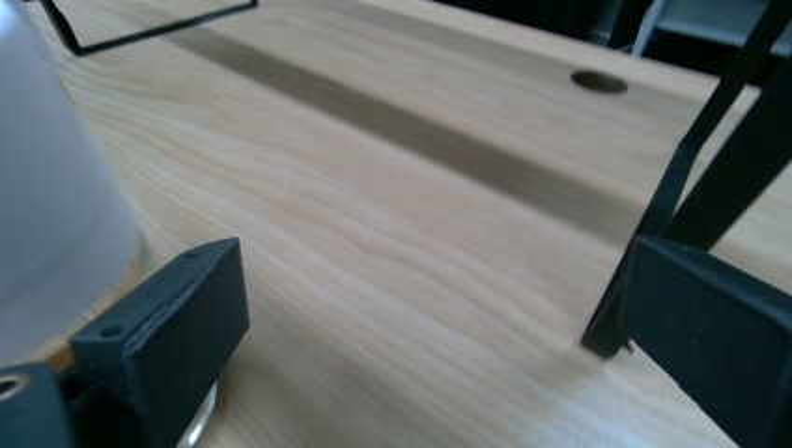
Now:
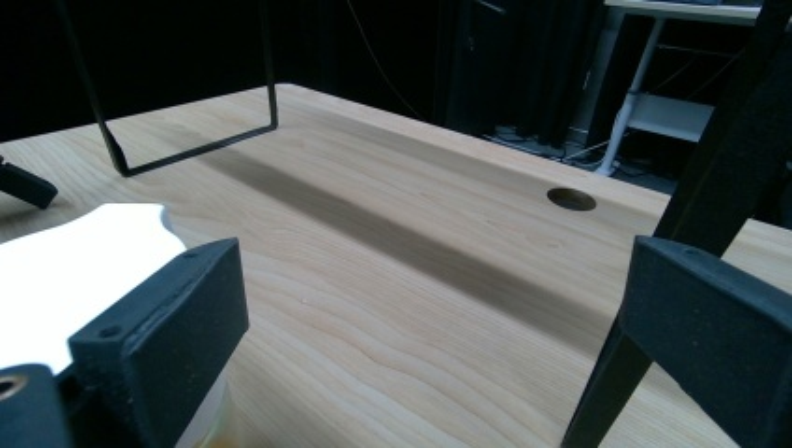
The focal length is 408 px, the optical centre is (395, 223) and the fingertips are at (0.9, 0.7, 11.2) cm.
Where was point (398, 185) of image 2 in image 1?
[397, 70]
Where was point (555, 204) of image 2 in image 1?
[580, 87]
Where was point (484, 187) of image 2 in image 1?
[497, 74]
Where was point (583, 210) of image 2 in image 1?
[612, 93]
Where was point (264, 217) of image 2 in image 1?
[240, 99]
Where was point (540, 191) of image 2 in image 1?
[563, 73]
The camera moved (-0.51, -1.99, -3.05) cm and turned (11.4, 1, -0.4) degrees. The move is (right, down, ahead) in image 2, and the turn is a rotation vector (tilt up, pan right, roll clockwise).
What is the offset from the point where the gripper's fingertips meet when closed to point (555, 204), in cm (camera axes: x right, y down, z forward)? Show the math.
In image 1: (580, 87)
Lens distortion: small
With the camera's turn undone = (580, 87) rotated by (-11.4, -1, 0.4) degrees = (564, 175)
Shift in y = 175 - 204 = -29 px
Pixels from centre = 175 - 223 = -48 px
Depth = (focal length * move down - pixels from centre * move ahead) / shift = (408 * (-1.99) - (-48) * (-3.05)) / (-29) = (-811.92 - 146.4) / (-29) = -958.32 / (-29) = 33.0 cm
Right of the camera = (x - centre x) * depth / focal length = (555 - 395) * 33.0 / 408 = 12.9 cm
Down from the camera = (y - centre y) * depth / focal length = (204 - 223) * 33.0 / 408 = -1.5 cm
Offset = (right, down, depth) - fingertips = (12.9, -1.5, 33.0) - (0.9, 0.7, 11.2) = (12.0, -2.2, 21.8) cm
If I closed now, would that point be between the fingertips? no
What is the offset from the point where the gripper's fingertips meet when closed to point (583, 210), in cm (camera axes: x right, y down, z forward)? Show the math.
In image 1: (612, 93)
Lens distortion: small
With the camera's turn undone = (612, 93) rotated by (-11.4, -1, 0.4) degrees = (595, 180)
Shift in y = 180 - 210 = -30 px
Pixels from centre = 180 - 223 = -43 px
Depth = (focal length * move down - pixels from centre * move ahead) / shift = (408 * (-1.99) - (-43) * (-3.05)) / (-30) = (-811.92 - 131.15) / (-30) = -943.07 / (-30) = 31.4 cm
Right of the camera ≈ 14.6 cm
Down from the camera ≈ -1.1 cm
Offset = (right, down, depth) - fingertips = (14.6, -1.1, 31.4) - (0.9, 0.7, 11.2) = (13.7, -1.8, 20.2) cm
If I closed now, would that point be between the fingertips? no
